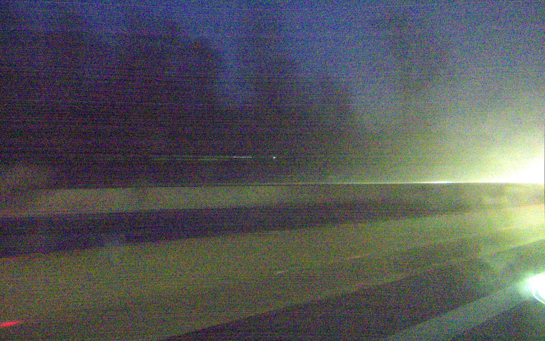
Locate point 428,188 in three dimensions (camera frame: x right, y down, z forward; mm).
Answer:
(3966, 401, 7205)

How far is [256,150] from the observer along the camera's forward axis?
38121mm

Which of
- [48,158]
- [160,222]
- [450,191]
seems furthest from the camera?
[48,158]

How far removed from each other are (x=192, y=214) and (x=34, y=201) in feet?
6.64

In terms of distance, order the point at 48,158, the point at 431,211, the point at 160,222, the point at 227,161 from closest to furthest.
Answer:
1. the point at 160,222
2. the point at 431,211
3. the point at 48,158
4. the point at 227,161

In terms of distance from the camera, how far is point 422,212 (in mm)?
5877

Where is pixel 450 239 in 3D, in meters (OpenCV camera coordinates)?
(3.21, 1.17, 5.09)

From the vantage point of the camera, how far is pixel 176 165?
2824 cm

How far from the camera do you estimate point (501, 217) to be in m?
6.45

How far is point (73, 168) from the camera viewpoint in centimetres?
2408

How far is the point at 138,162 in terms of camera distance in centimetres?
2936

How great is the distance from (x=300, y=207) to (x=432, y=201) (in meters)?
3.06

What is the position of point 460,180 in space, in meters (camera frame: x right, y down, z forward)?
(5.76, 0.22, 8.64)

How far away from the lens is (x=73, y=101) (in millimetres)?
22555

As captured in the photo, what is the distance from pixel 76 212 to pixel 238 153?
3454 cm

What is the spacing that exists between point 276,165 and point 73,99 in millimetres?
25954

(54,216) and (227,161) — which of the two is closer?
(54,216)

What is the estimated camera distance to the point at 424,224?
189 inches

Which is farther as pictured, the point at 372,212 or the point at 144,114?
the point at 144,114

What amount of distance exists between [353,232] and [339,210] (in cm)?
225

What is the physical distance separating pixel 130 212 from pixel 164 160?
98.1 feet

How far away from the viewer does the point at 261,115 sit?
37.6 m

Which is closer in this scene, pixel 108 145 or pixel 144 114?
pixel 108 145
